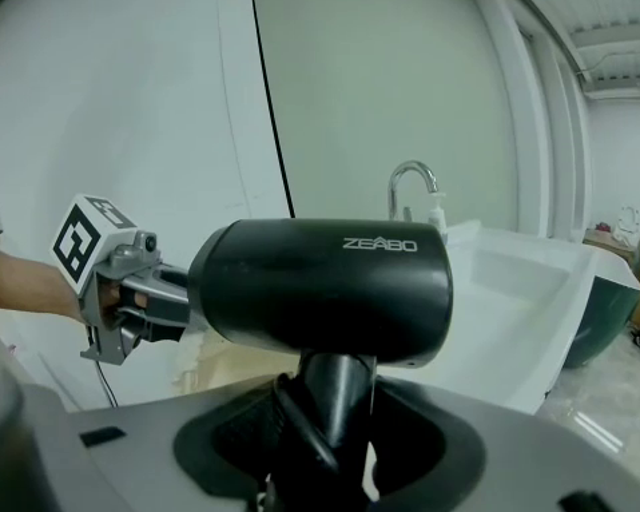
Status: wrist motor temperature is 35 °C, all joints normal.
What's the distance from my viewpoint to the point at (356, 369)?
86 millimetres
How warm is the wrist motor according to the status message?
35 °C
Distance from the black hair dryer at pixel (322, 290) to the point at (442, 261)?
59 millimetres
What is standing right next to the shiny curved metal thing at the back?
a white pump bottle
From this vantage point, how far off is the black hair dryer at pixel (322, 290)?
90 millimetres
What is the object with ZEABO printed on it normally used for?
It is used for drying hair with blown air.
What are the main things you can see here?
hair dryer, sink, faucet, pump bottle, gripper with a marker cube
Does the point at (324, 428) lie beyond 40 millimetres of the camera?
Yes
